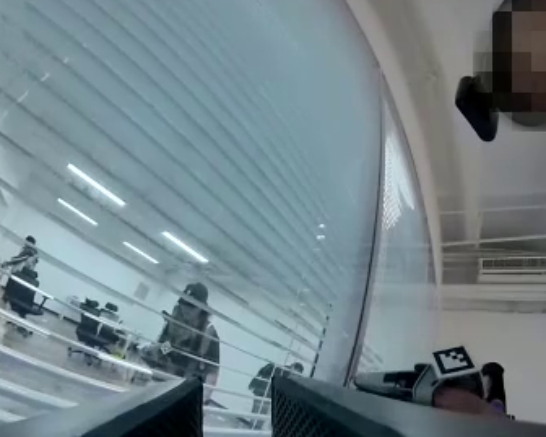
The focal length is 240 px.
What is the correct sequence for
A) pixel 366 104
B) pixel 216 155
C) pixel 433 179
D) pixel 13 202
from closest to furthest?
pixel 13 202
pixel 216 155
pixel 366 104
pixel 433 179

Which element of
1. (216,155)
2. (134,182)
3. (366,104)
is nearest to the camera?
(134,182)

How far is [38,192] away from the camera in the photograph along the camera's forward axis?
0.373ft

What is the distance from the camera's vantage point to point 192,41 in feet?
0.745

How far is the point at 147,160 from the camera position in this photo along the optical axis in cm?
17.4

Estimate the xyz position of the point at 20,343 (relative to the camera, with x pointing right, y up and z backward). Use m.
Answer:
(-0.151, -0.070, -0.088)

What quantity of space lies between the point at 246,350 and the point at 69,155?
0.233m

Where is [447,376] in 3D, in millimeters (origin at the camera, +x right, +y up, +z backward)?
(241, -195, -254)

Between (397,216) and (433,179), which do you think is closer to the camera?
(397,216)

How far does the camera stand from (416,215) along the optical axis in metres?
1.209

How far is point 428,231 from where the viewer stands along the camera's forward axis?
4.980 feet

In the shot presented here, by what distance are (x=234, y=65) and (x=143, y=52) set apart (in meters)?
0.112

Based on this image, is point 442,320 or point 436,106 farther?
point 442,320

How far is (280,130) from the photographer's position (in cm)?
31.5

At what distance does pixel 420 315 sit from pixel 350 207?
103.1 centimetres

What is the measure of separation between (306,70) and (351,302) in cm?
40.9

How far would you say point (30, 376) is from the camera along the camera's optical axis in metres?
0.084

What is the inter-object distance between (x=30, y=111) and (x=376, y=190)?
24.73 inches

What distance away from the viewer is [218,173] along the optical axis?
0.742 feet

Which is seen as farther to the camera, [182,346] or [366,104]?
[366,104]

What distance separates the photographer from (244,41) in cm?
29.2

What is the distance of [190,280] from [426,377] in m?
0.337

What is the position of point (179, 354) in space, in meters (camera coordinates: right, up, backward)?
(-0.077, -0.114, -0.174)
